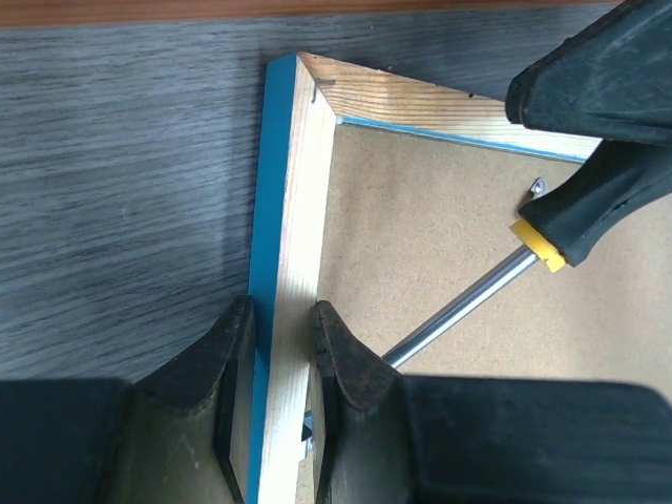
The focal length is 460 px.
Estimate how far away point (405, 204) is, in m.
0.169
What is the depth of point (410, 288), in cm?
17.6
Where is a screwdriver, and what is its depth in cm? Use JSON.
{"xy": [632, 172], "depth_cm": 11.4}
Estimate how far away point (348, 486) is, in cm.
6.7
